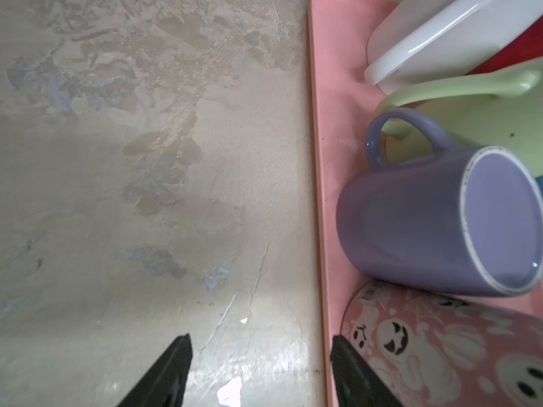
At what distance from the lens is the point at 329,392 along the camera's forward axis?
0.172m

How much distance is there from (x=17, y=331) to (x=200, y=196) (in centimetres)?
11.7

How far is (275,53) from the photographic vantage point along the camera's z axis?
191mm

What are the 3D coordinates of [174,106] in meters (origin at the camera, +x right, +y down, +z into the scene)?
(-0.069, -0.065, 0.157)

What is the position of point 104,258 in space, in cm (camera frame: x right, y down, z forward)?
(-10.1, 3.1, 13.4)

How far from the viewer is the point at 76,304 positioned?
0.127m

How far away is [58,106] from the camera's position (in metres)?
0.133

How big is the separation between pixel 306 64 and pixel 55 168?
200 mm

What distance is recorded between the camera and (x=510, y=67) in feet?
0.441

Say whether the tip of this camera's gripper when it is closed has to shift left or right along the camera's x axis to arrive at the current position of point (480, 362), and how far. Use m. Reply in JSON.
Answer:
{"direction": "right", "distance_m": 0.097}

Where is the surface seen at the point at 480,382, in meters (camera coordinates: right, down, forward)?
(0.089, 0.071, 0.104)

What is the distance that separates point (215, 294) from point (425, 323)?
12.5 cm

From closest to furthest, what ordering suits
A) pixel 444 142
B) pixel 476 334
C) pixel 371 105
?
pixel 476 334 < pixel 444 142 < pixel 371 105

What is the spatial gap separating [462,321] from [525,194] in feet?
0.239

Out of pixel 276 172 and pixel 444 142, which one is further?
pixel 276 172

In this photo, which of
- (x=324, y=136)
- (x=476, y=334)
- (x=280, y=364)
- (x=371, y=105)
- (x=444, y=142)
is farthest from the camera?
(x=371, y=105)

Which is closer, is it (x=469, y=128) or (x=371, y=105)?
(x=469, y=128)

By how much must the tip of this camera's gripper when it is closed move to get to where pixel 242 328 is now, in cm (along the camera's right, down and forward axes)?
(-1.5, 3.2, 6.2)

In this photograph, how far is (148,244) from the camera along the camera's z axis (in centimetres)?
14.3

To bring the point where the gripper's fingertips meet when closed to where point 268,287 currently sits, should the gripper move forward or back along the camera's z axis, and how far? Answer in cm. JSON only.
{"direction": "forward", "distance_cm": 7.2}

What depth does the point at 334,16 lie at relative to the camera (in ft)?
0.716

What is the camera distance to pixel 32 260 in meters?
0.122

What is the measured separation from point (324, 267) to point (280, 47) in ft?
0.575

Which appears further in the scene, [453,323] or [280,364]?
[280,364]

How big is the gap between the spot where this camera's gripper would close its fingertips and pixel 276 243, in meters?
0.081

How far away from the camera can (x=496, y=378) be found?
0.100 meters
